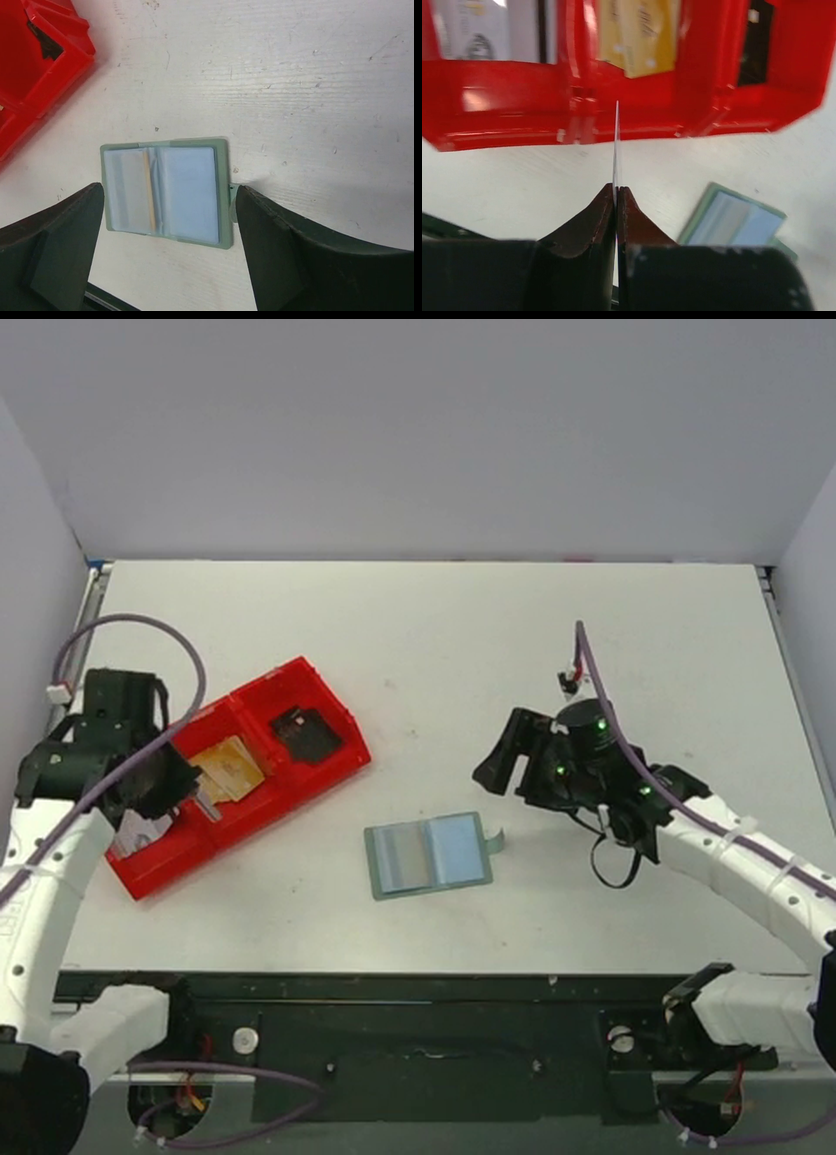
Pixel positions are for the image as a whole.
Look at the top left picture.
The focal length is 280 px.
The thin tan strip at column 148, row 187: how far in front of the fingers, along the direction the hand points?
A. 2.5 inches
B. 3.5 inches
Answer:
B
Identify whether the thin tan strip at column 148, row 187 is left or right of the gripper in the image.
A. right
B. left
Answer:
B
